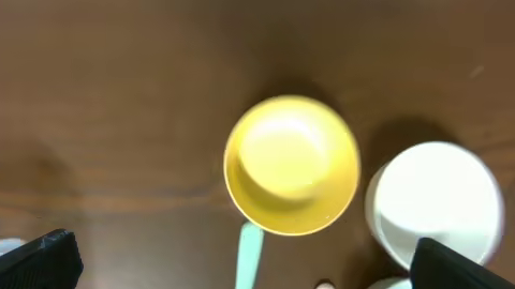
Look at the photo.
the white bowl at pixel (433, 204) offset from the fingertips along pointing direction: 22.3 cm
the white bowl at pixel (433, 204) lateral offset from the fingertips: Right by 19.7 cm
